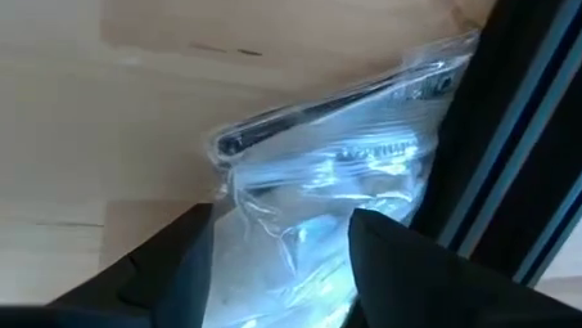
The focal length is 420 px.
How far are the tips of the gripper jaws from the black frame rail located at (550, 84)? 9.3 centimeters
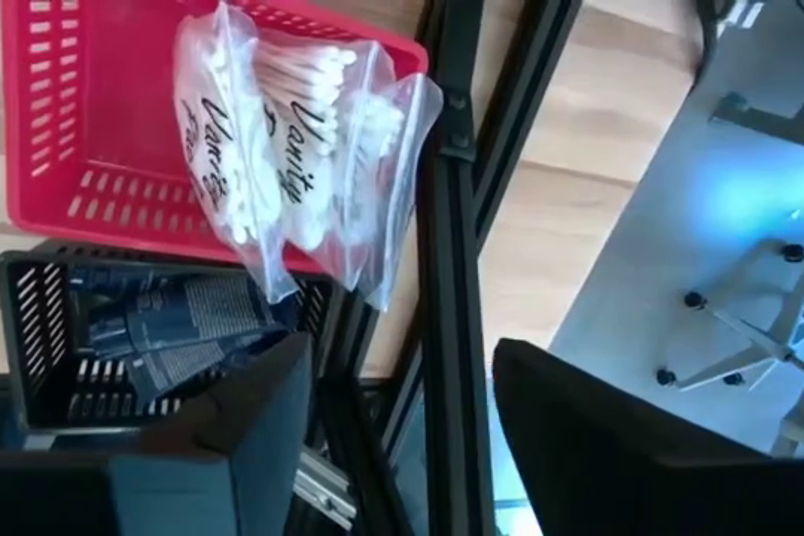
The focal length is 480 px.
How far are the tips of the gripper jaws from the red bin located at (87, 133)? 20.4 centimeters
